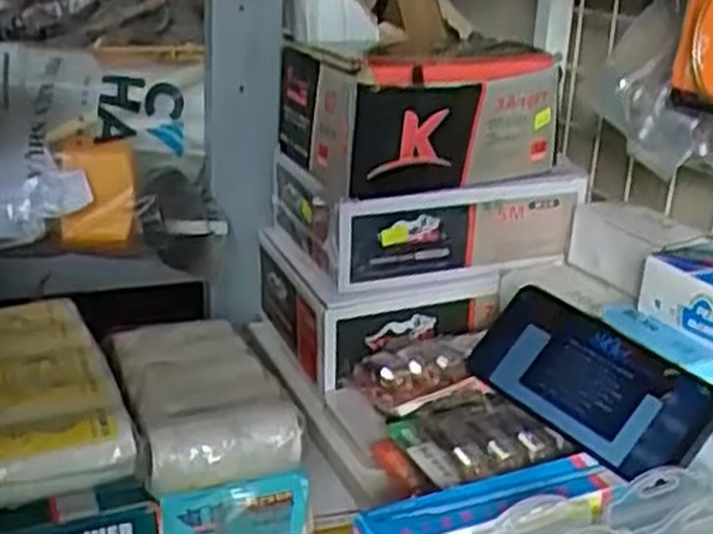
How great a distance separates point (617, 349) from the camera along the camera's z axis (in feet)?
1.953

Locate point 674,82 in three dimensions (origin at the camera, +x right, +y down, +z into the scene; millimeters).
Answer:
(218, -127, 640)

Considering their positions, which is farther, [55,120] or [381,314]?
[55,120]

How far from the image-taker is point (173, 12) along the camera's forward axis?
1.179 metres

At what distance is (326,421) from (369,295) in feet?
0.351

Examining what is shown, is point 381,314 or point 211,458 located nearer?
point 211,458

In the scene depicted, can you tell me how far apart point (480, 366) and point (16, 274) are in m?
0.412

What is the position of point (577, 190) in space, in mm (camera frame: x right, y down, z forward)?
(188, -65, 794)

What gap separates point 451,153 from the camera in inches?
28.41

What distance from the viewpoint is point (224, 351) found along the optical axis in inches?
27.07

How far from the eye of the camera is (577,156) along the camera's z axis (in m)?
0.930

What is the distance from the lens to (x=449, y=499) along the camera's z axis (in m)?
0.532

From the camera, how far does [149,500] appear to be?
0.557 m

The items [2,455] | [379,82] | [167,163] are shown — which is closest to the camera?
[2,455]

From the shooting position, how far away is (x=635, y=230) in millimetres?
753

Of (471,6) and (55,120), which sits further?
(471,6)

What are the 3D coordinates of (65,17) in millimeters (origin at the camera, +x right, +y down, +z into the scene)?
(-348, -299, 1153)

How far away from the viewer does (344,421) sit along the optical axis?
737 mm

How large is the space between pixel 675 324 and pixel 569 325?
2.79 inches

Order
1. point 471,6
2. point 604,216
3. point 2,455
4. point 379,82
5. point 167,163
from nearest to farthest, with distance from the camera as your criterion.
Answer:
1. point 2,455
2. point 379,82
3. point 604,216
4. point 167,163
5. point 471,6

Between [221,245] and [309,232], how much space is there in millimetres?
102

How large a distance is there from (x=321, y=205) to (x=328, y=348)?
4.33 inches

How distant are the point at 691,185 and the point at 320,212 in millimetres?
309
